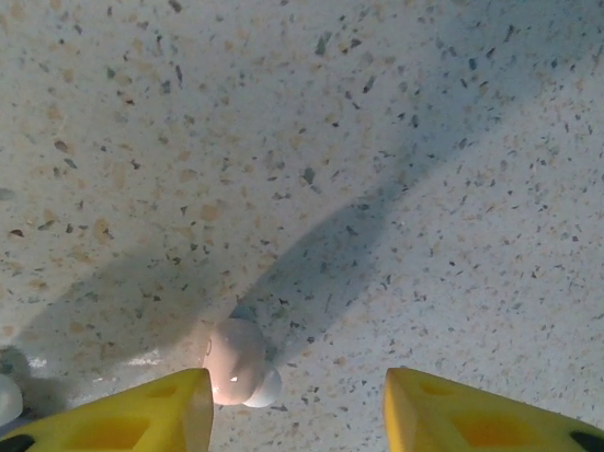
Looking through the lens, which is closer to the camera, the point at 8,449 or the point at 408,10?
the point at 8,449

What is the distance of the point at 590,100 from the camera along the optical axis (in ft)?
0.482

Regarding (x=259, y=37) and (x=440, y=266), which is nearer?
(x=259, y=37)

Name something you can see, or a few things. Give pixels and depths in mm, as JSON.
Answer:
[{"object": "loose pink earbud", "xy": [236, 359], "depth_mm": 102}]

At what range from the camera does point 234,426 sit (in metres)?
0.120

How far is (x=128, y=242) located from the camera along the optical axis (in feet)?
0.317

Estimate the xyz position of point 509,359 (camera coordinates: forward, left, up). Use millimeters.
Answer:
(163, -79, -51)

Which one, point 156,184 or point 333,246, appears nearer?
point 156,184

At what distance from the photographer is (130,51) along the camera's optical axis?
0.088 metres

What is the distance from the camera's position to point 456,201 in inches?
5.25

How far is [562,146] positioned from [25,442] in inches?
6.53

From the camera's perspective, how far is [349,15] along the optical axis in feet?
0.345

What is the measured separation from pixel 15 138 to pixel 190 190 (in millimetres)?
36

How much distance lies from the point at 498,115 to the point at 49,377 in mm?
141

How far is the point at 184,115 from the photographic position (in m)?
0.095

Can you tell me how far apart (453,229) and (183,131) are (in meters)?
0.087

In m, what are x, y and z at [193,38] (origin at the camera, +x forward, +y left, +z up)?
(0.092, 0.023, 0.040)

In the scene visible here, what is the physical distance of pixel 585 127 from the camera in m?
0.149
